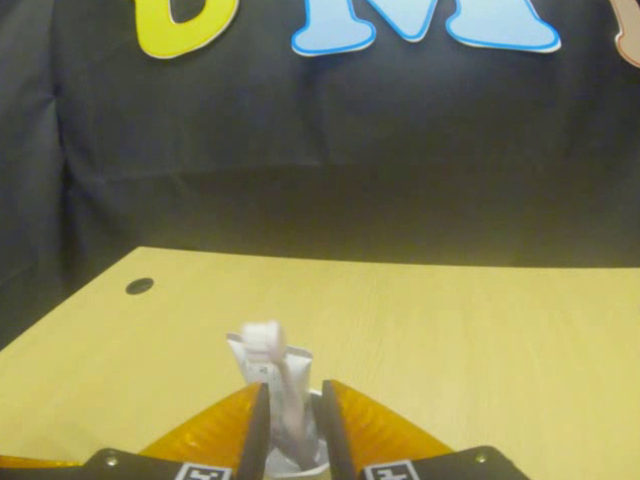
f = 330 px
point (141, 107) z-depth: 504 millimeters
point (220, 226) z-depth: 585 millimeters
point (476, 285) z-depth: 438 millimeters
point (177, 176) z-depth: 556 millimeters
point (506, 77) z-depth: 325 millimeters
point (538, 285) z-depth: 411 millimeters
